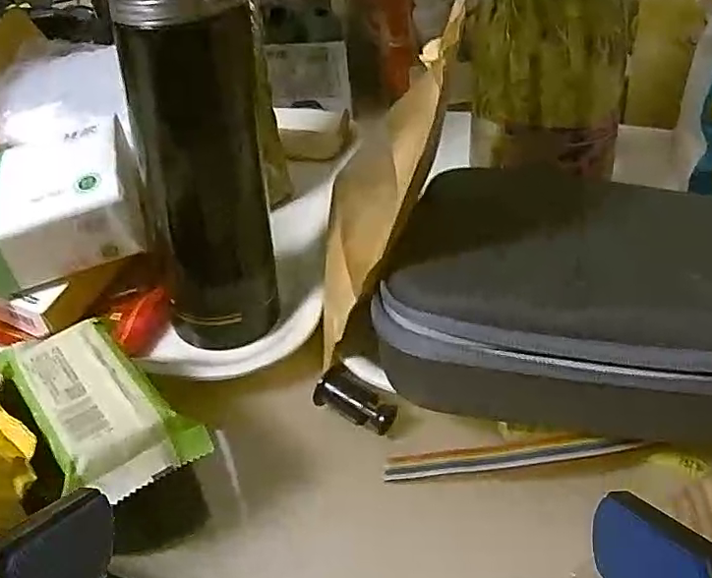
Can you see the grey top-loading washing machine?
nope
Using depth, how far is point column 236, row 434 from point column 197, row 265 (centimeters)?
about 9.1 centimeters
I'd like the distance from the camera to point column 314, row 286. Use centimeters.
about 43.6 centimeters
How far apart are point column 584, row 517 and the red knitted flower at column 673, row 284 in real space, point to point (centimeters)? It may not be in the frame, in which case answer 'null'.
null
